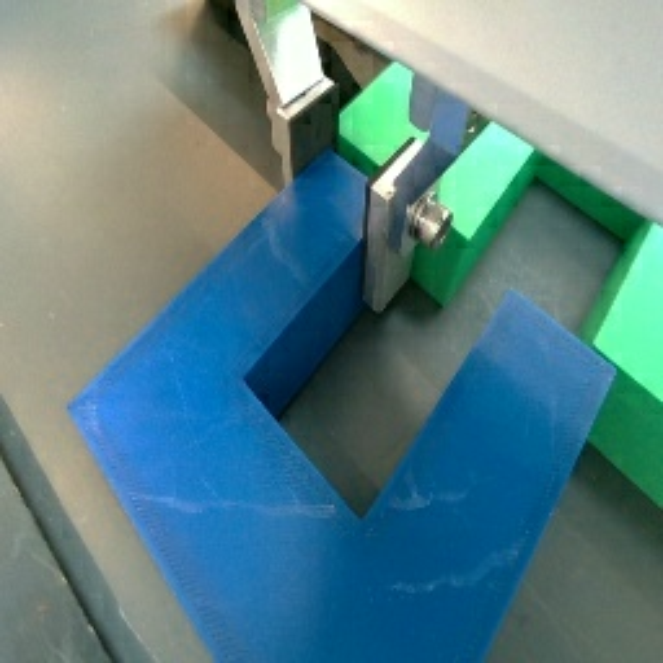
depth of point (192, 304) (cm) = 12.3
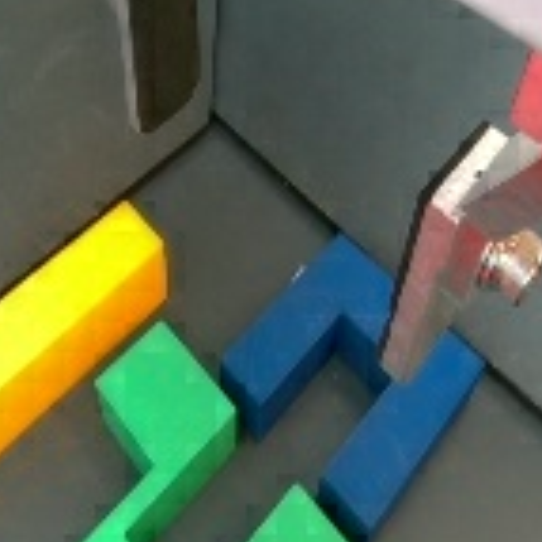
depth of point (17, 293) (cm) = 31.5
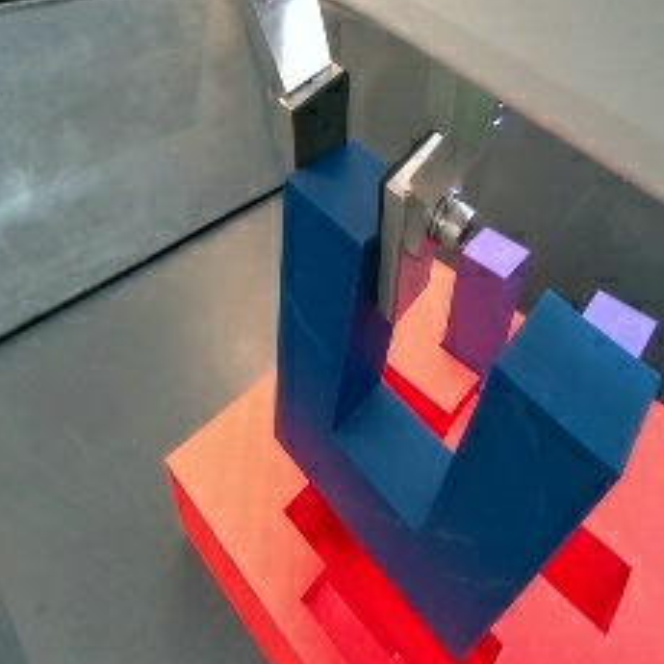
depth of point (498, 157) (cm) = 38.8
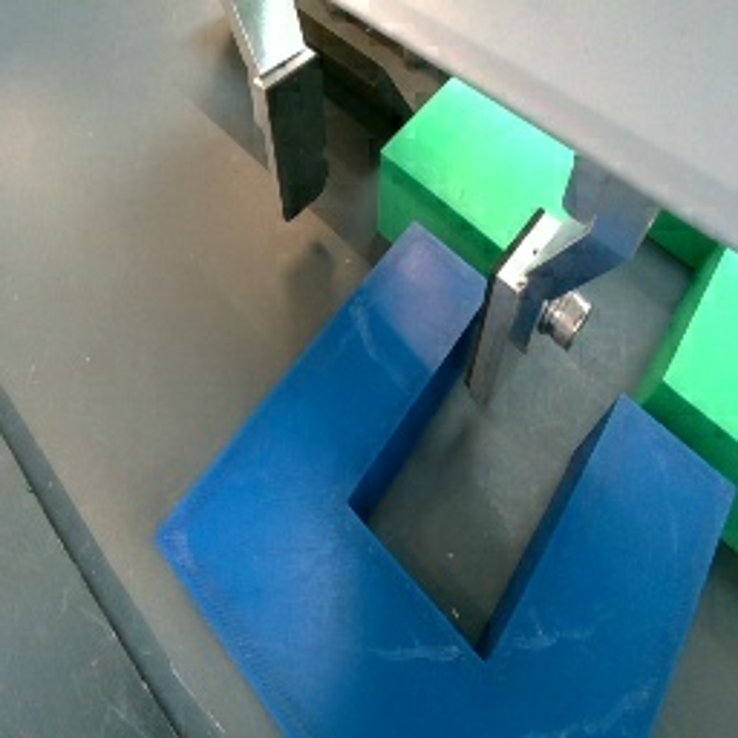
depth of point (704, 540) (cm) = 10.3
